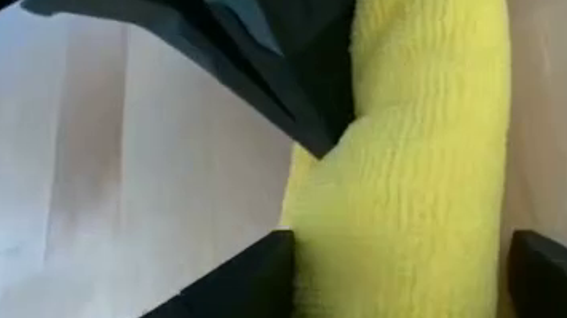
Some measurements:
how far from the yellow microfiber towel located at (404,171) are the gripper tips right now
2.0 cm
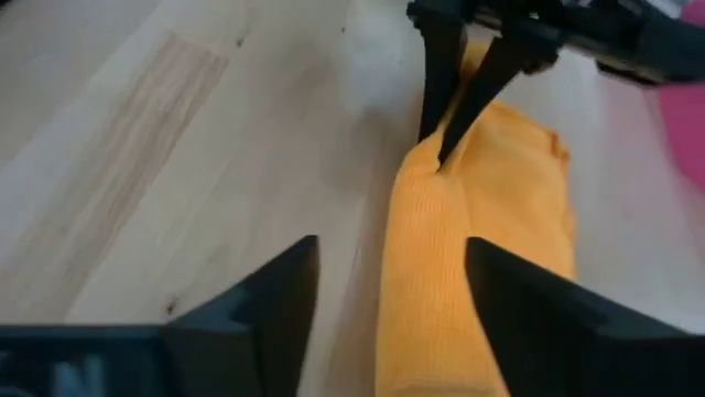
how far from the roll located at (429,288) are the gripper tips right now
5.4 cm
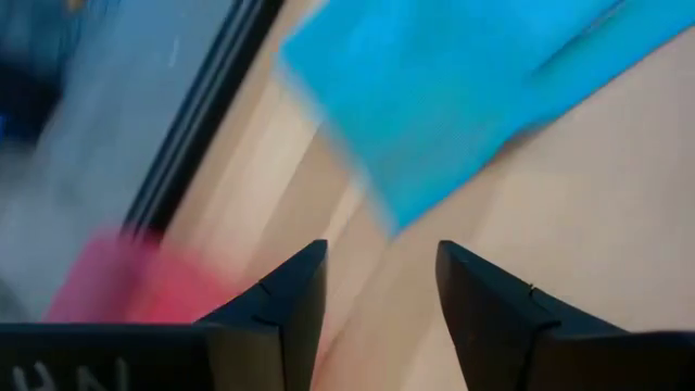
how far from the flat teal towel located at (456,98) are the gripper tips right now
15.5 cm
